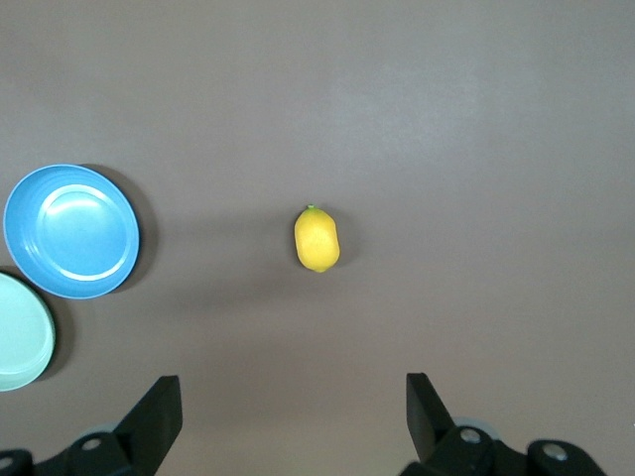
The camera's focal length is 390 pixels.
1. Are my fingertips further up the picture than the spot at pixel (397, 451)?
Yes.
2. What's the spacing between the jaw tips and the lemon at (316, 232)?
34.3 centimetres.
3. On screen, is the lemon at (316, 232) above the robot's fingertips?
Yes.
